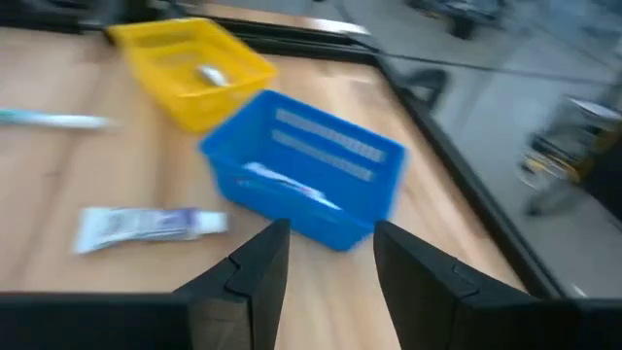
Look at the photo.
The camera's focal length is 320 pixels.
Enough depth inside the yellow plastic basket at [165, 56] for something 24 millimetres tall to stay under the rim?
yes
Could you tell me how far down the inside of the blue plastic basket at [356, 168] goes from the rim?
53 millimetres
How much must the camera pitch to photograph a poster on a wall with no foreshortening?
44°
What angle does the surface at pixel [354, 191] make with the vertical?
86°
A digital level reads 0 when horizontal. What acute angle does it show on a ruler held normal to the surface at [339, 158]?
12°
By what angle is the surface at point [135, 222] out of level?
18°
